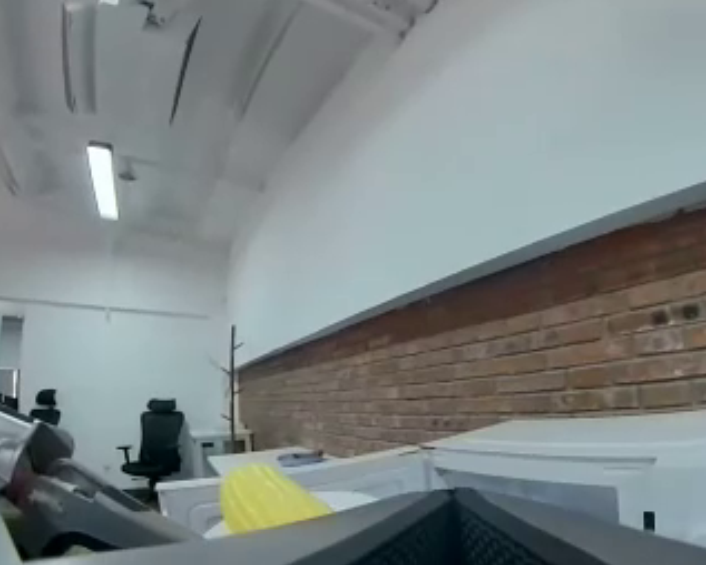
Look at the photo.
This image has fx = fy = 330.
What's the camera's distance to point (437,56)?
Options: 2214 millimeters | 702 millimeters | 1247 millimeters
1247 millimeters

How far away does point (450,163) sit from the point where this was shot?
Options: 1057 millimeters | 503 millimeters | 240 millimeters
1057 millimeters

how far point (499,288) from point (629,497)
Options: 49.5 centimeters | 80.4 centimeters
80.4 centimeters

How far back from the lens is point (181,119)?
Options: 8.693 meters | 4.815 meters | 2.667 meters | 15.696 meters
2.667 meters

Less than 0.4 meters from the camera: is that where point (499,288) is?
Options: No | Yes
No

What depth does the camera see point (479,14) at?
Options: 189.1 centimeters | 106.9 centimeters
106.9 centimeters

